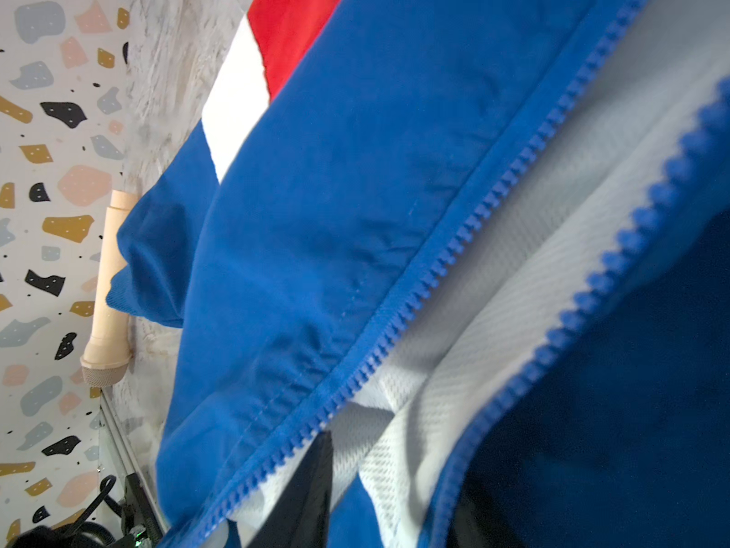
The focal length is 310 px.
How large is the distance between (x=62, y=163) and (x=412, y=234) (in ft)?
1.989

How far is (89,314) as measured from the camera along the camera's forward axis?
535mm

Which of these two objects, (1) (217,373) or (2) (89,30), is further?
(2) (89,30)

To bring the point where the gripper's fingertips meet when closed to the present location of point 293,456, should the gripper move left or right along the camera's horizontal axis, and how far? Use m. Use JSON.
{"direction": "left", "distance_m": 0.027}

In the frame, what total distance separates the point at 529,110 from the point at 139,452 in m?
0.545

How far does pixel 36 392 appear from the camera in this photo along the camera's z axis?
514 millimetres

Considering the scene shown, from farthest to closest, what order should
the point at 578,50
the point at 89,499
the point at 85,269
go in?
1. the point at 89,499
2. the point at 85,269
3. the point at 578,50

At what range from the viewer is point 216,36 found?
0.256 meters

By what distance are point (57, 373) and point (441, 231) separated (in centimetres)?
69.5

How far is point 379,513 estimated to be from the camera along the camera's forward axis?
9.7 cm

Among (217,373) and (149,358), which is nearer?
(217,373)

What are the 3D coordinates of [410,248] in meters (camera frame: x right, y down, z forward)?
(0.013, -0.007, 0.087)

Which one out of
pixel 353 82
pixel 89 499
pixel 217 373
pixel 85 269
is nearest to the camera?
pixel 353 82

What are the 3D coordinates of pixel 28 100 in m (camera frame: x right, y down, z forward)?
(-0.445, -0.216, 0.434)

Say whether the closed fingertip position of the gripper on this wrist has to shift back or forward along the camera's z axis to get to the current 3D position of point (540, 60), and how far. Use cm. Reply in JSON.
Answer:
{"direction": "back", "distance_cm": 2.2}

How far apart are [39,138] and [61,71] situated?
0.303 ft

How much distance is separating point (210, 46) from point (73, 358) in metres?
0.535

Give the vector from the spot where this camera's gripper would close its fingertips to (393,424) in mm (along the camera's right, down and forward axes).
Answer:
(5, -2, 8)

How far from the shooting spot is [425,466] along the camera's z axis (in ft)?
0.281

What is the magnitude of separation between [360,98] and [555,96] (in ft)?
0.186

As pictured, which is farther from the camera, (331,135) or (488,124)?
(331,135)

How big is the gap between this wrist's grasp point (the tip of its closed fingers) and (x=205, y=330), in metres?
0.085

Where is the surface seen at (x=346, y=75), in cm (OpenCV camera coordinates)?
(-0.6, -6.2, 10.3)

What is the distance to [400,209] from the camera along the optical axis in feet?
0.290

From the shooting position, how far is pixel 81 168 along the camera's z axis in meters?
0.485

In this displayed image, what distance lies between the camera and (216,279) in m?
0.128

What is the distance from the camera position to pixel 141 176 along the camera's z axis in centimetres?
39.8
